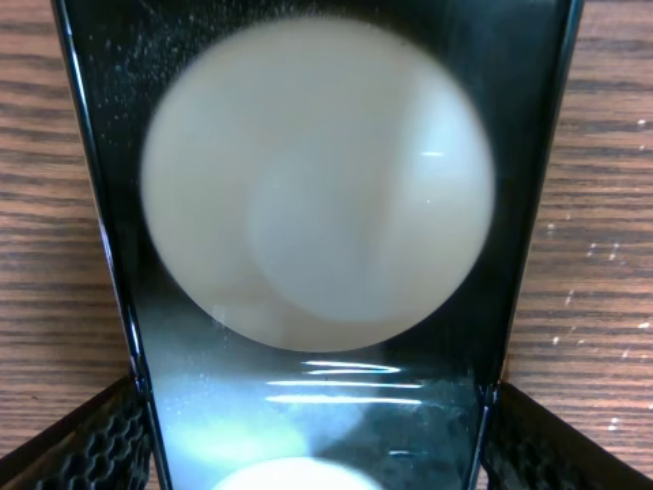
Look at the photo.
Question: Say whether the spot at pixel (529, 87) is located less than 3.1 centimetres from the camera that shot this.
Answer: No.

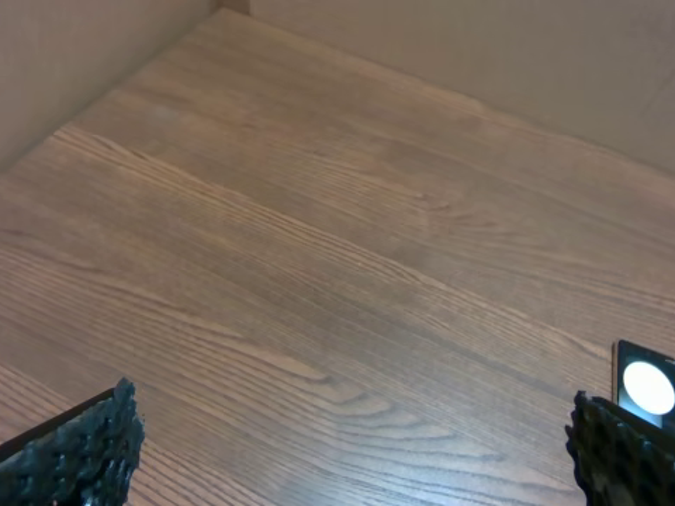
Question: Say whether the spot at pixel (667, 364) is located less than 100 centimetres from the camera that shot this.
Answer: Yes.

